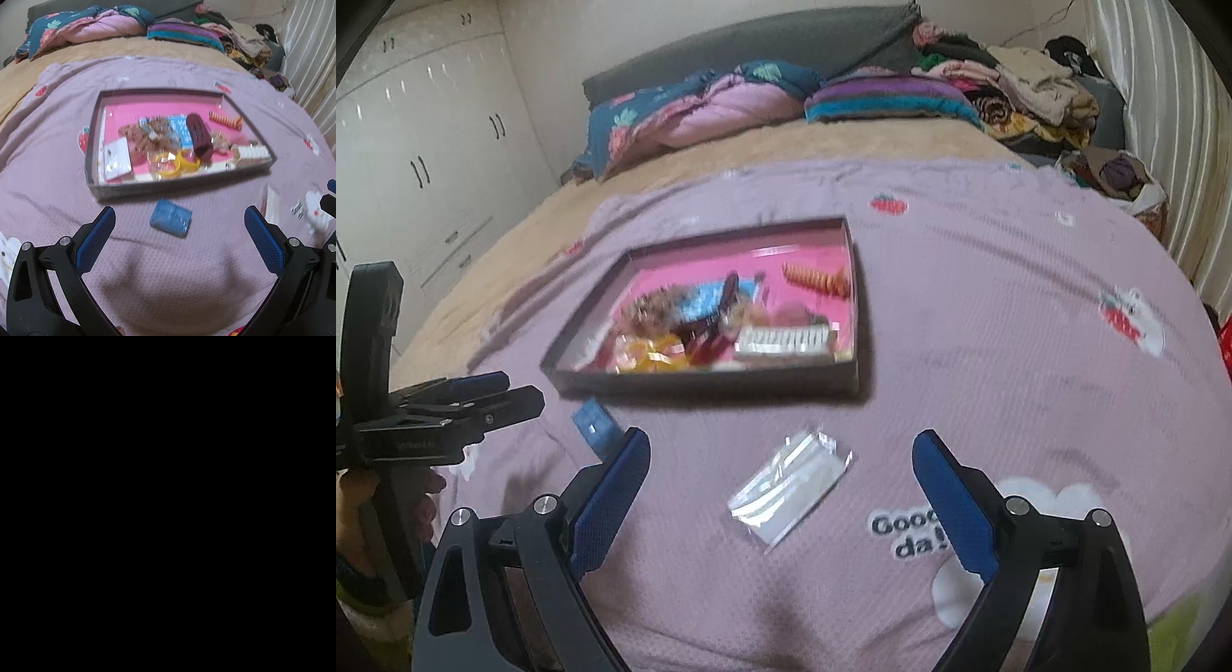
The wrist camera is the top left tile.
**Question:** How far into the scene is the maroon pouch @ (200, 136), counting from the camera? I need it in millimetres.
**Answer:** That's 256 millimetres.

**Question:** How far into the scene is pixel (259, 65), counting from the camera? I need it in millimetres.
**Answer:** That's 1350 millimetres.

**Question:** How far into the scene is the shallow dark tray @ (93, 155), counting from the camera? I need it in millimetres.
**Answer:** That's 212 millimetres.

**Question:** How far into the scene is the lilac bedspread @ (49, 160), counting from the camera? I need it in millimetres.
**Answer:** That's 210 millimetres.

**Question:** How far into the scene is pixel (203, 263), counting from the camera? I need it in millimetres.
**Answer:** That's 165 millimetres.

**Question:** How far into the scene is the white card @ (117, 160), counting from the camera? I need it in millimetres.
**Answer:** That's 216 millimetres.

